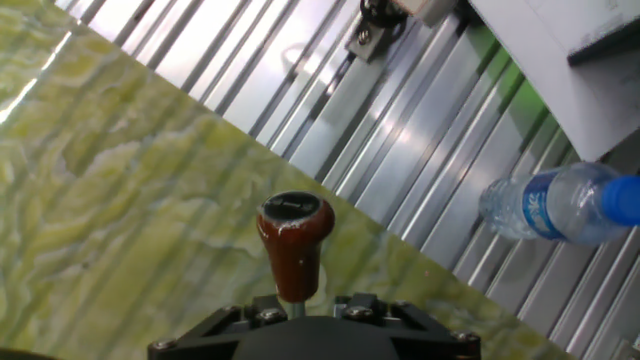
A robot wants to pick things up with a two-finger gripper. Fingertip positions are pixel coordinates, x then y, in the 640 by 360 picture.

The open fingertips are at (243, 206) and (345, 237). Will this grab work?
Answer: Yes

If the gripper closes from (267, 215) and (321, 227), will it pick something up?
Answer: No

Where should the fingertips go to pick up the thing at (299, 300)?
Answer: [[232, 220], [342, 258]]

